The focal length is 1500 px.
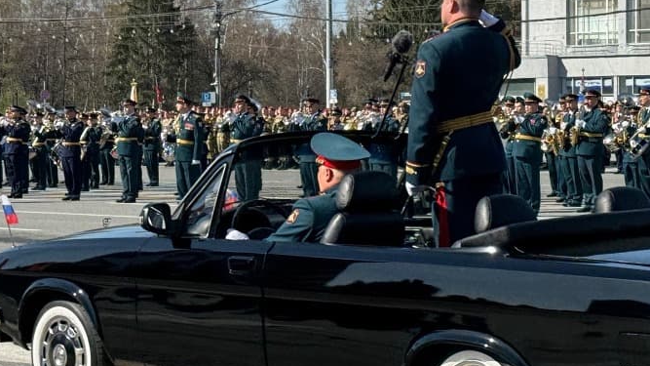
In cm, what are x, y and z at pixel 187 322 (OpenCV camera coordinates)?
(-64, 65, 696)

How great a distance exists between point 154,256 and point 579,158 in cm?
1852

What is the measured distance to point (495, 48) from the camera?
739cm

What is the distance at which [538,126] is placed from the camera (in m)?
24.9

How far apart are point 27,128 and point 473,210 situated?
989 inches

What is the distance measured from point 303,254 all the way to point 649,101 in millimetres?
18914

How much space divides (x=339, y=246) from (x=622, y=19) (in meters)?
66.6

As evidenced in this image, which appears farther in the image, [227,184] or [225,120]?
[225,120]

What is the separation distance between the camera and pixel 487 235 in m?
6.00

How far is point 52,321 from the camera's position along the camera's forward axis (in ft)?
25.2

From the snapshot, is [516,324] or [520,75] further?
[520,75]

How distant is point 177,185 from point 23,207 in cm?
460

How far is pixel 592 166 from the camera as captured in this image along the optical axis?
24.7m

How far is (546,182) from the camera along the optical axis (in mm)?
36260

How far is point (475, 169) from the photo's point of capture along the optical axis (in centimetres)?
719

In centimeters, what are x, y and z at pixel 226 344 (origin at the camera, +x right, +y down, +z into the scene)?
(-45, 73, 680)

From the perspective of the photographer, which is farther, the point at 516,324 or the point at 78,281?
the point at 78,281

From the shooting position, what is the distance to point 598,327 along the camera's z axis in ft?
18.1

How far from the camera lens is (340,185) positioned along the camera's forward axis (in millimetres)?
6576

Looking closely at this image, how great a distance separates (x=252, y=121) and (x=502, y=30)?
2204 centimetres

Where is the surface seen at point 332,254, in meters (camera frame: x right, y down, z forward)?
(0.03, 0.30, 6.42)

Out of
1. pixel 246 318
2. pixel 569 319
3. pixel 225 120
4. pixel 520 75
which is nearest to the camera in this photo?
pixel 569 319

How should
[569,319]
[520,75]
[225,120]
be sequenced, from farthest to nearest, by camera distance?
1. [520,75]
2. [225,120]
3. [569,319]
